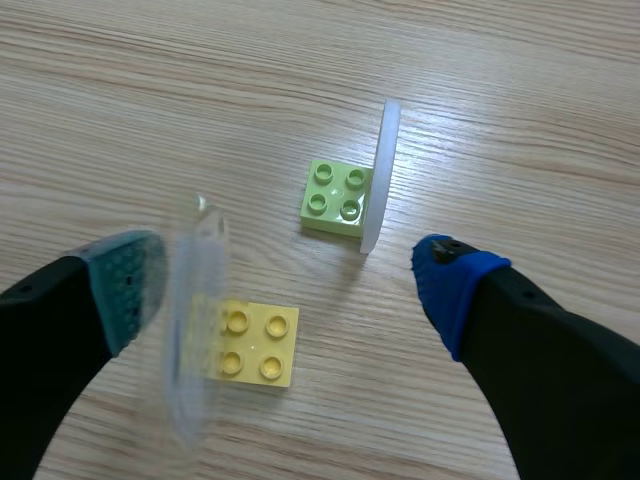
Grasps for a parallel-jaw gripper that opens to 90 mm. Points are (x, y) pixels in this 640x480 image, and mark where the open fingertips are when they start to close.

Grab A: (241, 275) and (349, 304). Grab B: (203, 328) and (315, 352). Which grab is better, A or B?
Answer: B

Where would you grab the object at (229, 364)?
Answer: [[258, 426], [259, 268]]

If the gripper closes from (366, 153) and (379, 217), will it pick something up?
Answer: No

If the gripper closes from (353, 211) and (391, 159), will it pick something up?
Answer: No

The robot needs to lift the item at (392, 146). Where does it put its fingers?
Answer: [[338, 179], [406, 189]]

